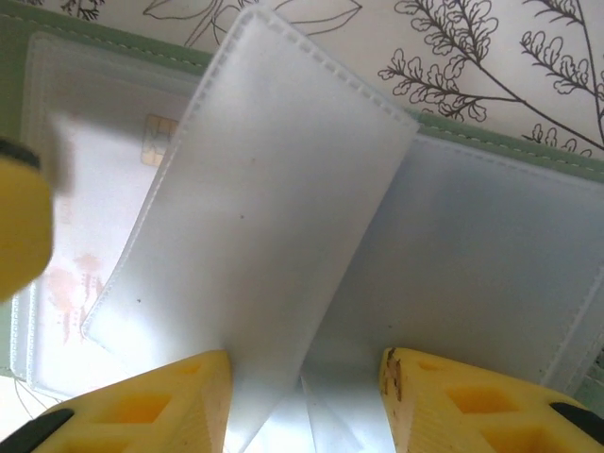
- Range to pixel [566, 142]?
- 79 millimeters
- depth from camera for pixel [281, 259]
- 79 millimeters
- Distance of pixel [222, 308] from the lens?
- 83 millimeters
- At what distance from the camera does pixel [109, 369] appear?
- 113 millimeters
